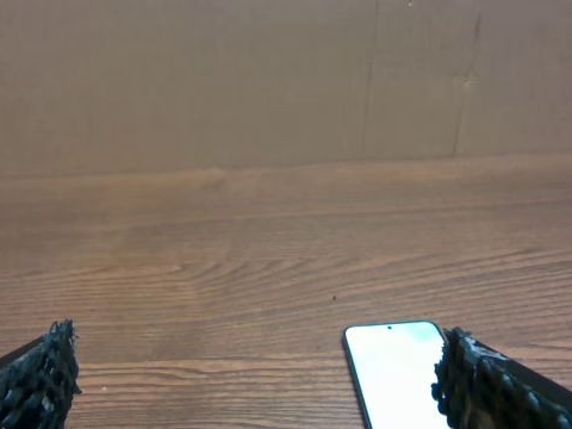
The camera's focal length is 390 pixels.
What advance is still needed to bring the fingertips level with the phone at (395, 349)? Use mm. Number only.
146

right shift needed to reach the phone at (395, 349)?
yes

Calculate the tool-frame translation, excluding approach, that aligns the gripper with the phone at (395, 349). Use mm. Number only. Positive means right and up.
(101, -146)

